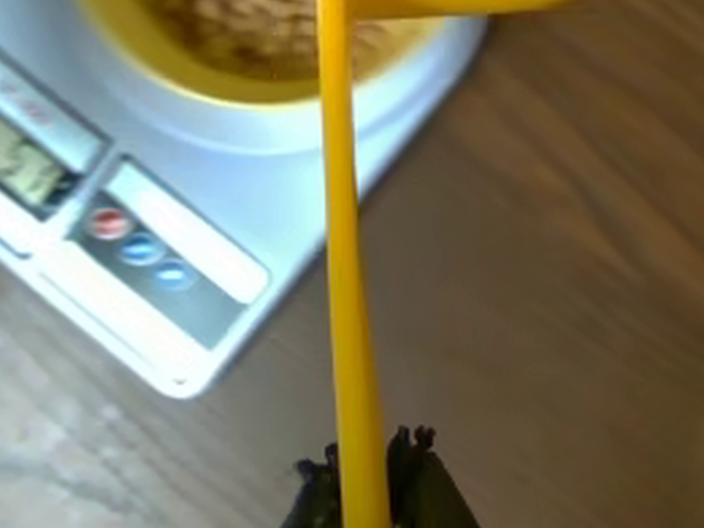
So how far away from us is the spot at pixel (653, 347) in this picture? approximately 32.2 centimetres
How much farther than the spot at pixel (342, 518) is the spot at pixel (624, 79) from the camera? approximately 23.5 centimetres
The spot at pixel (624, 79) and the spot at pixel (643, 36): distance? approximately 1.7 centimetres
Please determine how far apart the spot at pixel (423, 318) and the spot at pixel (648, 429) are. approximately 9.1 centimetres
What is the distance between the spot at pixel (653, 347) and the spot at pixel (342, 518), measured point to point? approximately 26.8 centimetres
the depth at the spot at pixel (423, 318)? approximately 32.6 centimetres
Estimate the distance between the camera and the spot at pixel (691, 44). approximately 31.1 centimetres
What's the depth of the spot at pixel (648, 429) in this frame? approximately 32.5 centimetres
